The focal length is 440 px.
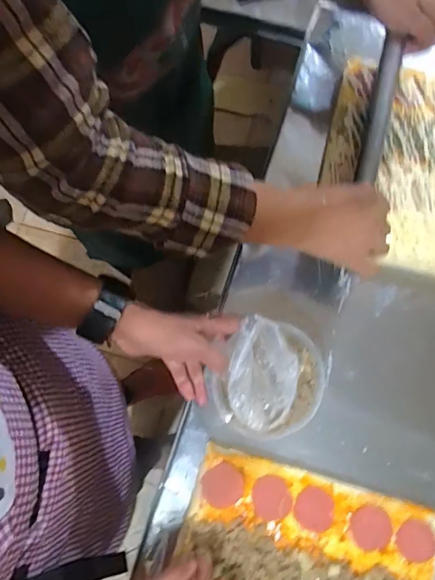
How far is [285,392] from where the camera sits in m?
0.415

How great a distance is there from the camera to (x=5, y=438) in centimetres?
29.6

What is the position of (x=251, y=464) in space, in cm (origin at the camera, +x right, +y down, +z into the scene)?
(3.6, 18.2, 45.9)

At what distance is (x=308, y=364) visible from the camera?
45.4 cm

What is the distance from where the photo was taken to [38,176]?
313 millimetres

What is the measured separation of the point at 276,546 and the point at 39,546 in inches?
8.61

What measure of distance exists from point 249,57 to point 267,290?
1.111m

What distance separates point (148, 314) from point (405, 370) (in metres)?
0.311

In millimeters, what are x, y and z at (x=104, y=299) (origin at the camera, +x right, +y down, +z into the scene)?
(-93, 8, 372)

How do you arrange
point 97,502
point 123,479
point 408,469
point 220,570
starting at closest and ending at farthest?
point 220,570, point 408,469, point 97,502, point 123,479

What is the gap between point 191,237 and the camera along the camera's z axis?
38.6 cm

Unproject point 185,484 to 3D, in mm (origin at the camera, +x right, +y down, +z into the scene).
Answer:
(-34, 207, 473)

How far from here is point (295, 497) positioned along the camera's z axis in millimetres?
446

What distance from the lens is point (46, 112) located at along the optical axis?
0.940ft

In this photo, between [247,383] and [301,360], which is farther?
[301,360]

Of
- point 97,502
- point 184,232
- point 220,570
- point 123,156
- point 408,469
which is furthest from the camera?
point 97,502

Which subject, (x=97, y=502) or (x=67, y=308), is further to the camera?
(x=97, y=502)

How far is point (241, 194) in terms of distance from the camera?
0.377 meters

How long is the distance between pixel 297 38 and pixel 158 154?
494mm

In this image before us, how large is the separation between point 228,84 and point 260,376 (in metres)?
1.297

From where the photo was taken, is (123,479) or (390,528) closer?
(390,528)

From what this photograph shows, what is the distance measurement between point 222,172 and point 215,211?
0.036 meters

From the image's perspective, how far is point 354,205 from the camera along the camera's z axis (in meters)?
0.412
